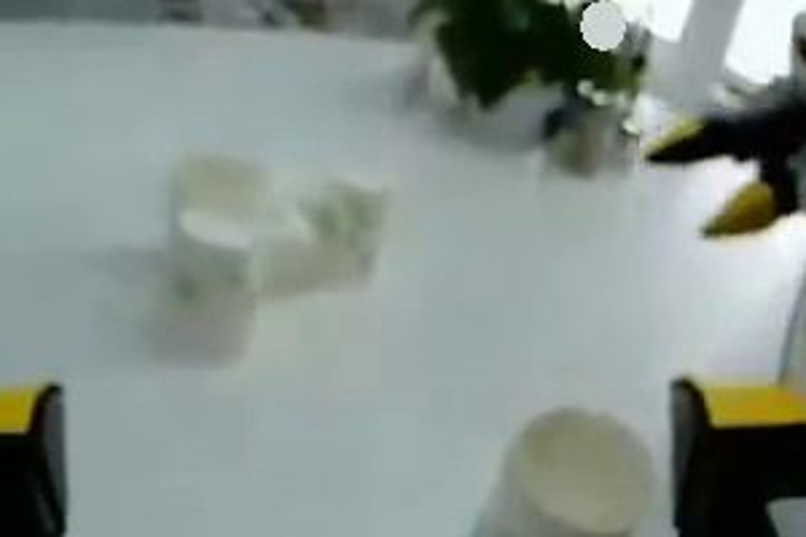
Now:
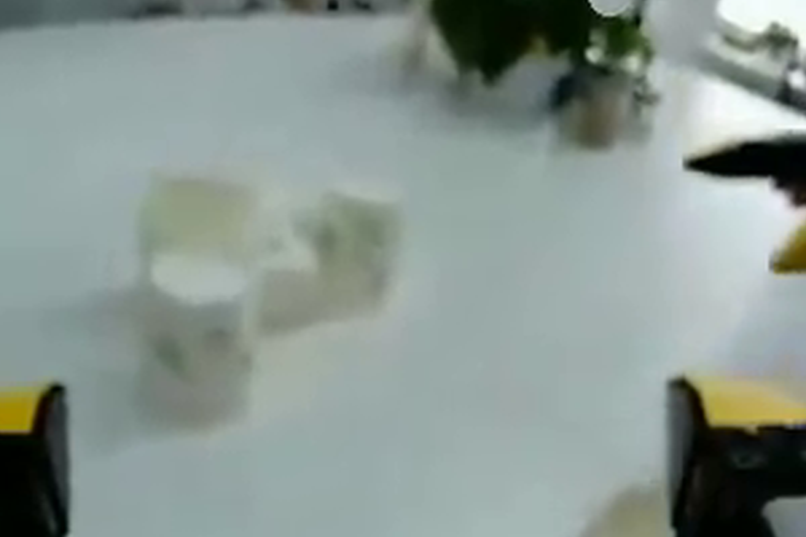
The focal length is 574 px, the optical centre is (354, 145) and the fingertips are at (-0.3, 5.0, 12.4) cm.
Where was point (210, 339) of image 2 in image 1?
[225, 281]
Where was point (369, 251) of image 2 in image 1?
[359, 234]
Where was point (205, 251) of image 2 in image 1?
[223, 211]
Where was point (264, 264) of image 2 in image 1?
[271, 231]
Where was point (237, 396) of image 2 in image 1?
[239, 343]
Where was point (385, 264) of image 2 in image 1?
[372, 248]
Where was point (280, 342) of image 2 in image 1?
[278, 304]
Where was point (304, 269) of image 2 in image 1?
[304, 241]
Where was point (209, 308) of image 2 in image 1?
[228, 252]
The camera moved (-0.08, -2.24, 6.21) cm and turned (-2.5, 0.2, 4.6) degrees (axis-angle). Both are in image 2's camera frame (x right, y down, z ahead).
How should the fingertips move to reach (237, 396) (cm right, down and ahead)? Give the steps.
Same point in image 1: (239, 343)
Lens distortion: too large to triangulate
Depth ~ 28.4 cm
Right of the camera ~ -6.3 cm
Down from the camera ~ 13.5 cm
Offset = (right, down, depth) - fingertips = (-6.3, 13.5, 28.4) - (-0.3, 5.0, 12.4) = (-6.0, 8.5, 16.0) cm
If I closed now, would that point be between the fingertips? no
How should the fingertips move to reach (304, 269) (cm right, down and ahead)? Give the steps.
Same point in image 1: (304, 241)
Lens distortion: small
With the camera's turn undone = (304, 241) rotated by (2.5, -0.2, -4.6) degrees = (309, 219)
Parallax in y = 219 - 269 = -50 px
Pixels from centre = 219 - 145 = 74 px
Depth = (focal length * move down - pixels from centre * move ahead) / parallax = (574 * (-2.24) - 74 * 6.21) / (-50) = (-1285.76 - 459.54) / (-50) = -1745.3 / (-50) = 34.9 cm
Right of the camera = (x - centre x) * depth / focal length = (304 - 354) * 34.9 / 574 = -3.0 cm
Down from the camera = (y - centre y) * depth / focal length = (269 - 145) * 34.9 / 574 = 7.5 cm
Offset = (right, down, depth) - fingertips = (-3.0, 7.5, 34.9) - (-0.3, 5.0, 12.4) = (-2.7, 2.5, 22.5) cm
If I closed now, would that point be between the fingertips? no
